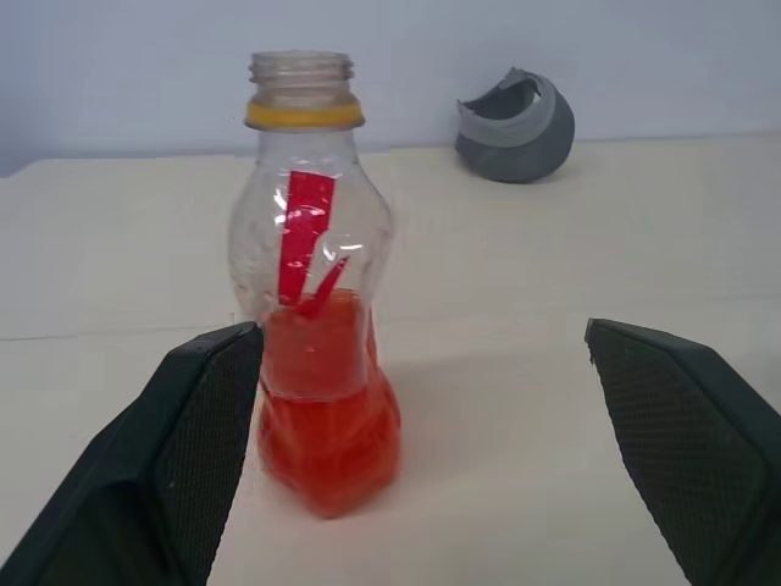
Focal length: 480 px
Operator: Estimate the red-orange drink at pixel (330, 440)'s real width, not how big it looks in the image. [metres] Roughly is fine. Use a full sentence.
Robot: A grasp on the red-orange drink at pixel (330, 440) requires a jaw opening of about 0.05 m.
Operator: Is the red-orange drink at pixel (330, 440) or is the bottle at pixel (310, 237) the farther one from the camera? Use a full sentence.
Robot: Seen from the camera, of the red-orange drink at pixel (330, 440) and the bottle at pixel (310, 237) the further one is the red-orange drink.
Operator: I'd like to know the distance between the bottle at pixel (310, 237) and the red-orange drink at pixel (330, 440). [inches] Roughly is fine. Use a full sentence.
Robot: The red-orange drink at pixel (330, 440) lies at a distance from the bottle at pixel (310, 237) of about 3 in.
